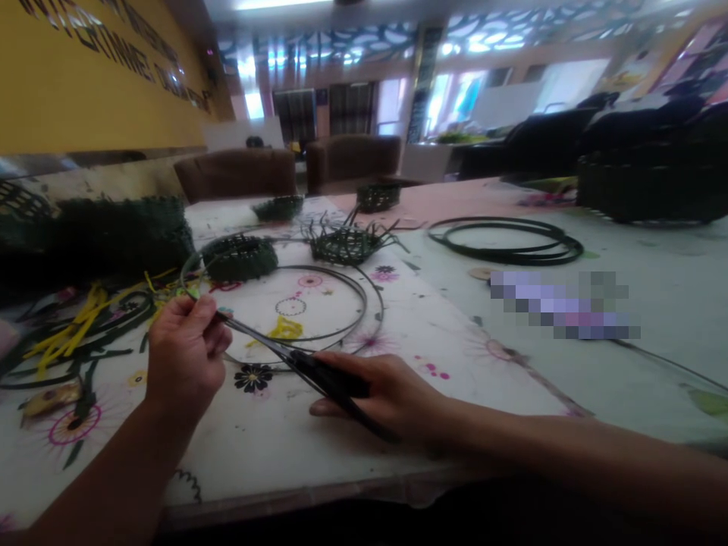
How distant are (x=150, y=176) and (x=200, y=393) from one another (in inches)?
65.50

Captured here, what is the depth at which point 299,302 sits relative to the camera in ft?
1.383

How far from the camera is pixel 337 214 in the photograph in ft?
2.925

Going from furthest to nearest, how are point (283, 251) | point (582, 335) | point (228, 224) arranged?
1. point (228, 224)
2. point (283, 251)
3. point (582, 335)

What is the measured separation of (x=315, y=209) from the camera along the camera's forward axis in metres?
0.955

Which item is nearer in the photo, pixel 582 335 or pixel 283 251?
pixel 582 335

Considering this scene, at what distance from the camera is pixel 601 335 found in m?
0.447

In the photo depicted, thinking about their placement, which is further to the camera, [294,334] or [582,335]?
[582,335]

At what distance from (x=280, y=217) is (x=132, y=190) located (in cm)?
89.0

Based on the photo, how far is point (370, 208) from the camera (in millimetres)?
912

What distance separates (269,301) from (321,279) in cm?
12.6

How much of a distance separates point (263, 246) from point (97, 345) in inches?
14.88

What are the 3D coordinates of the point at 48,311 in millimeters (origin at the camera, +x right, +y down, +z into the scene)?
(-626, 104, 316)

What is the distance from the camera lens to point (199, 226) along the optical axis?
77.6 cm

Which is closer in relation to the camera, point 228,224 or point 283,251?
point 283,251

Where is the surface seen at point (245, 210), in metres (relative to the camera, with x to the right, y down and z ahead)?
(-0.501, -0.360, 0.923)

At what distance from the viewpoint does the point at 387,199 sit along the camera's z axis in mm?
907

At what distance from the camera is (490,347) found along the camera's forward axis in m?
0.372

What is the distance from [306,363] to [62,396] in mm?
342

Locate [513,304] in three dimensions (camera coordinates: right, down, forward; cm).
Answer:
(25.2, 7.6, 51.5)

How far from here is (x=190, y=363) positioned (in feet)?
0.510

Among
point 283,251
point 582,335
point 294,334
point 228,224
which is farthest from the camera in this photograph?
point 228,224

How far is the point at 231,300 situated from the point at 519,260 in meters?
0.609
